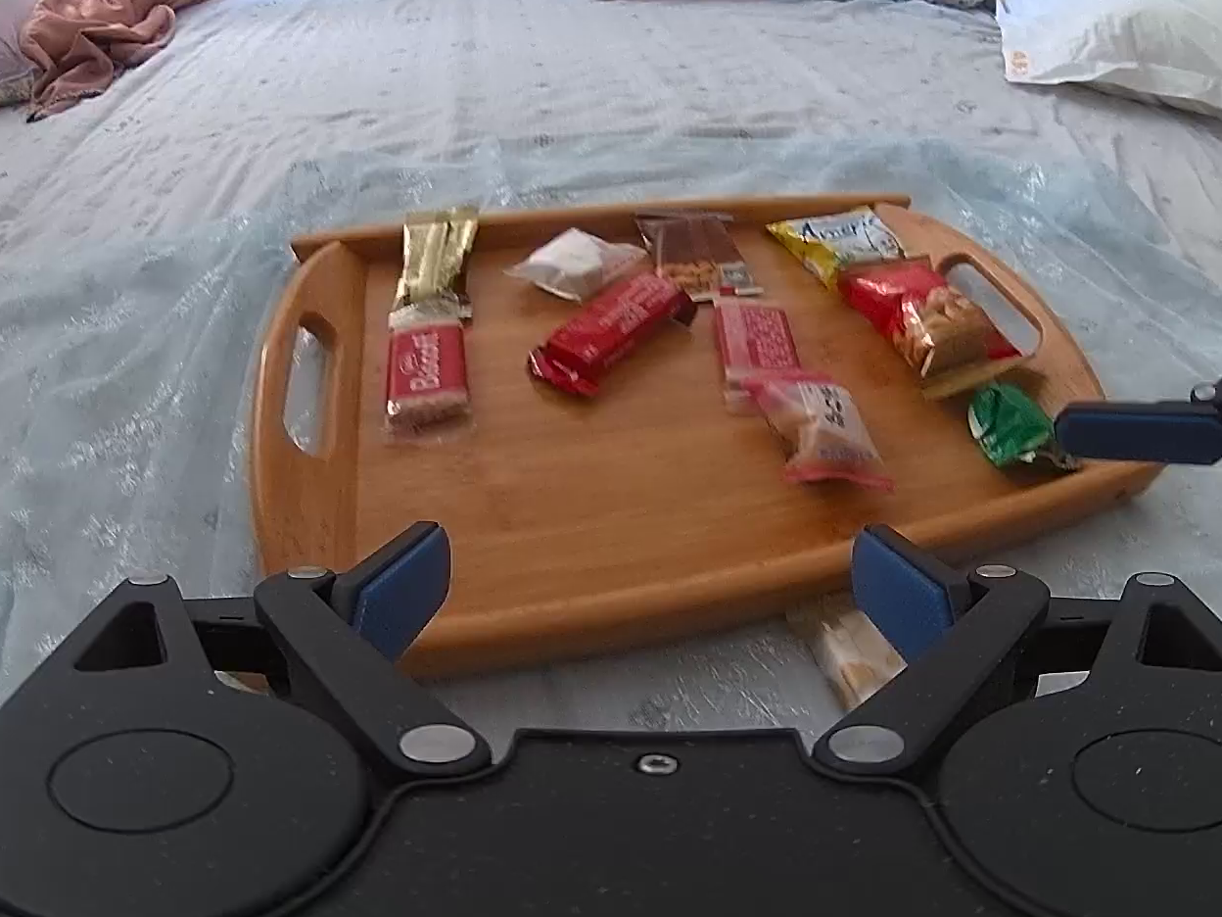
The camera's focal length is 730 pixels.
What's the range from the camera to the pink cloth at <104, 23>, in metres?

0.740m

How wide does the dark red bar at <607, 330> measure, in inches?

1.1in

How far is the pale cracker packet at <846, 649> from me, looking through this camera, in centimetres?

21.0cm

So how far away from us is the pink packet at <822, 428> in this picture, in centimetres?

26.1cm

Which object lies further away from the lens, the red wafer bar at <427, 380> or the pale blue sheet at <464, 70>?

the pale blue sheet

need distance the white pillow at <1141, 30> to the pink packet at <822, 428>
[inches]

37.3in

